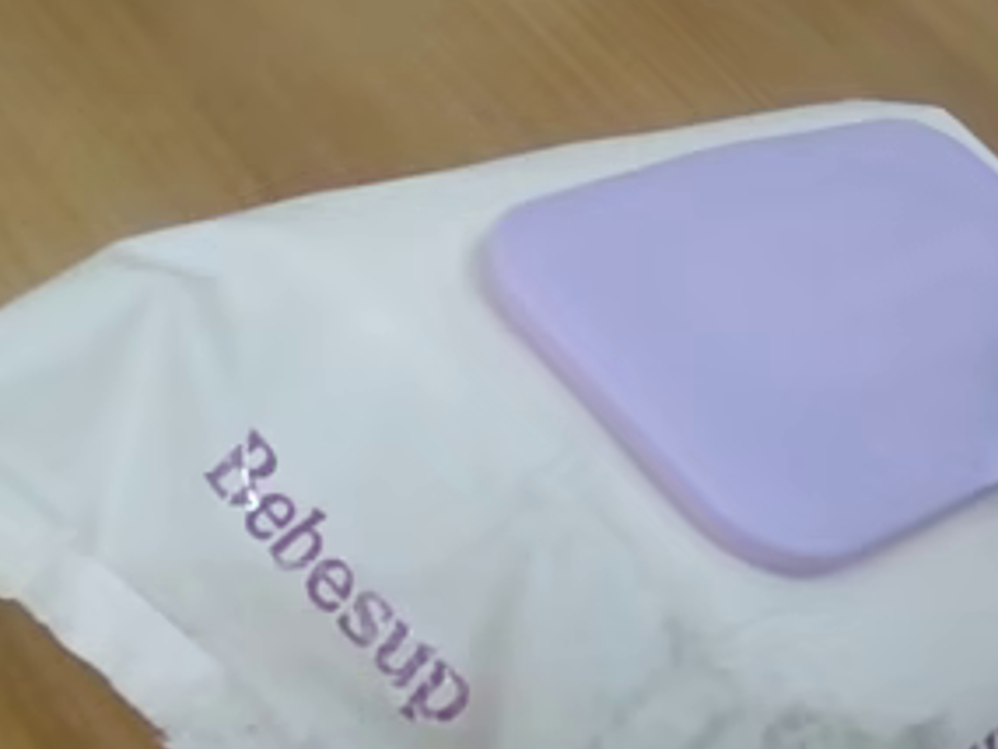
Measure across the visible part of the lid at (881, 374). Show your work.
Real size ≈ 6.5 cm
Opposite edges: (681, 157), (990, 492)
Size in the image = √((990 − 681)² + (492 − 157)²) = 456 px
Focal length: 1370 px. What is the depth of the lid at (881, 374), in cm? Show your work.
Distance = focal length × real size / size in the image = 1370 × 6.5 / 456 = 19.5 cm
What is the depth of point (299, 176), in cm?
27.4
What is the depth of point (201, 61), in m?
0.283
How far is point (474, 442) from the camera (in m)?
0.156
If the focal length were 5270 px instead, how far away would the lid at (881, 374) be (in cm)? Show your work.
Distance = focal length × real size / size in the image = 5270 × 6.5 / 456 = 75.1 cm
